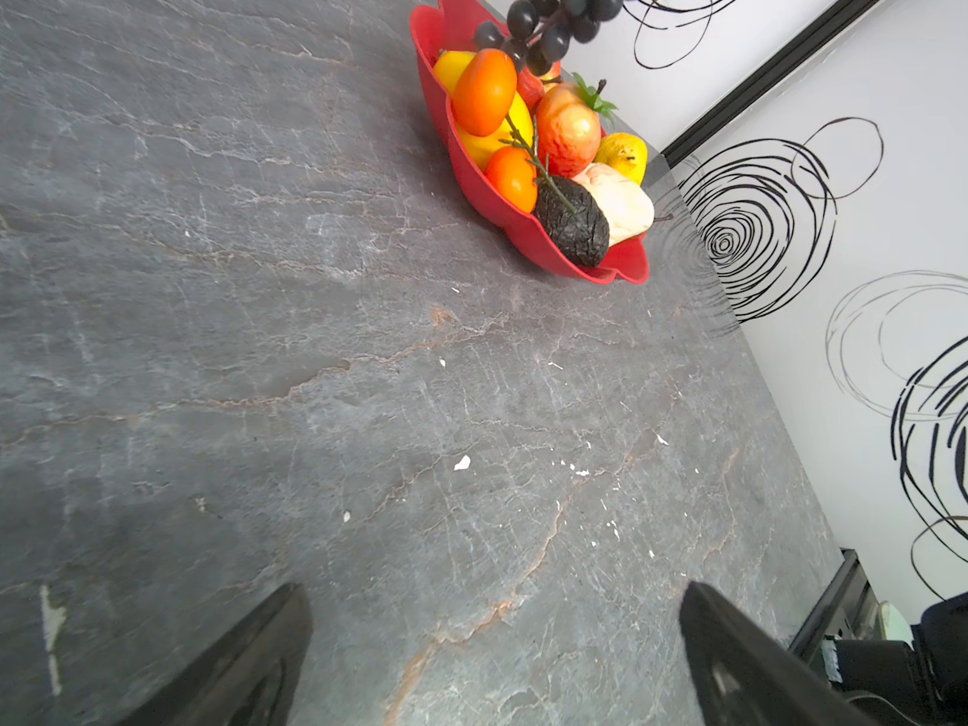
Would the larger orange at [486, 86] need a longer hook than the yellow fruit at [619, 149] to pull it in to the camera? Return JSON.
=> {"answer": "no"}
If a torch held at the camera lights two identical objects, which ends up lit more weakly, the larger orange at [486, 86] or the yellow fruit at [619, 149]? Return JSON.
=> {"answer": "the yellow fruit"}
